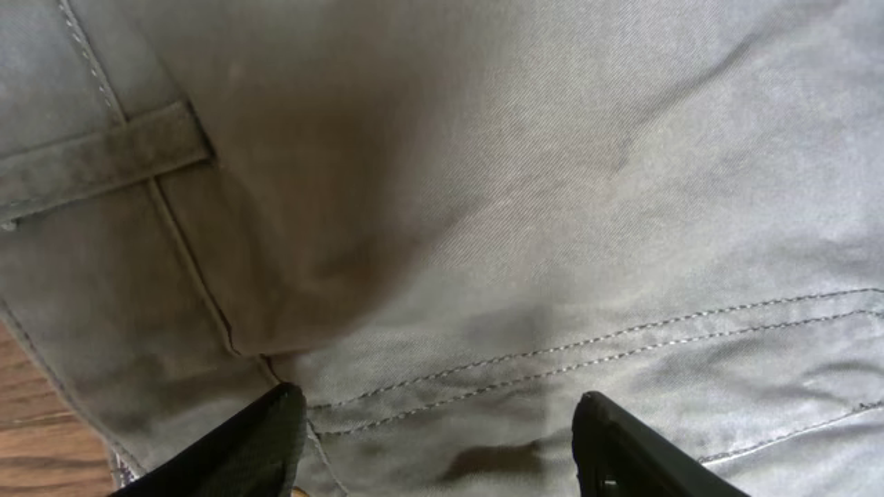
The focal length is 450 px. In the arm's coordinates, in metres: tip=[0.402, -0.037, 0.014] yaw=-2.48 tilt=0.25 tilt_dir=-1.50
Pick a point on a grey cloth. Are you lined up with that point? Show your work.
Grey cloth: pixel (517, 202)
Going straight down, the gripper lands at: (428, 358)
Offset right in the picture ≈ 0.022 m
Offset up in the picture ≈ 0.041 m
Picture right, in the arm's axes = (cos(yaw), sin(yaw)) = (cos(-2.48), sin(-2.48)) = (-0.789, -0.614)
Picture up, in the arm's axes = (-sin(yaw), cos(yaw)) = (0.614, -0.789)
Move = offset right × picture right + offset up × picture up = 0.022 × (-0.789, -0.614) + 0.041 × (0.614, -0.789) = (0.008, -0.046) m
Target = tip + move = (0.402, -0.037) + (0.008, -0.046) = (0.410, -0.083) m
Length of the move = √(0.008² + (-0.046)²) = 0.047 m
Lined up (within 0.02 m)? 0.047 ≥ 0.02, so no
